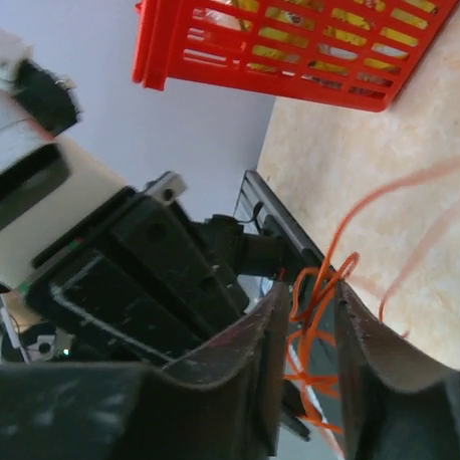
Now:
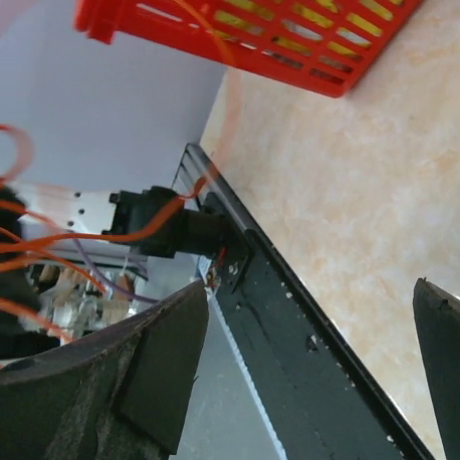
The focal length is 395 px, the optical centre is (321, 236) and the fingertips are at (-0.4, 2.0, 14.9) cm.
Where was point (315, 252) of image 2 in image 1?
[370, 267]
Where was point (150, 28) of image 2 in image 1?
[197, 71]
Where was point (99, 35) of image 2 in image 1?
[153, 84]
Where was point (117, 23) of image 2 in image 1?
[166, 70]
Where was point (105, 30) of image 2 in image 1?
[158, 78]
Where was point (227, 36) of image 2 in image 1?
[266, 68]
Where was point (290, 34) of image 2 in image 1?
[326, 57]
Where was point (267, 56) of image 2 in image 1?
[307, 81]
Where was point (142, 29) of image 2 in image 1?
[190, 73]
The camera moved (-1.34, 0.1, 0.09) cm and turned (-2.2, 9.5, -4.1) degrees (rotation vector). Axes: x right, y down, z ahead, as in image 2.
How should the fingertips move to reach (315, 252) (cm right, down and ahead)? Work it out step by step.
In image 1: (370, 267)
Lens distortion: small
With the camera's turn undone = (370, 267) rotated by (2.2, -9.5, 4.1) degrees = (302, 253)
Shift in x = 302 - 315 = -13 px
Pixels from centre = 302 - 321 = -19 px
Depth = (focal length * move right - pixels from centre * move ahead) / shift = (395 * (-1.34) - (-19) * 0.09) / (-13) = (-529.3 - (-1.71)) / (-13) = -527.59 / (-13) = 40.6 cm
Right of the camera = (x - centre x) * depth / focal length = (315 - 321) * 40.6 / 395 = -0.6 cm
Down from the camera = (y - centre y) * depth / focal length = (252 - 236) * 40.6 / 395 = 1.6 cm
From the fingertips = (right, down, depth) - fingertips = (-0.6, 1.6, 40.6) - (-0.4, 2.0, 14.9) = (-0.2, -0.4, 25.7) cm
Would the fingertips close on that exact spot? no
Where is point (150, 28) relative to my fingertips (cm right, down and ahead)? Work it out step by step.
In image 1: (197, 71)
Lens distortion: small, but the point shifts too little to triangulate reliably
Depth ~ 28.3 cm
Right of the camera ~ -12.4 cm
Down from the camera ~ -15.1 cm
From the fingertips = (right, down, depth) - fingertips = (-12.4, -15.1, 28.3) - (-0.4, 2.0, 14.9) = (-12.0, -17.1, 13.4) cm
Would the fingertips close on that exact spot? no
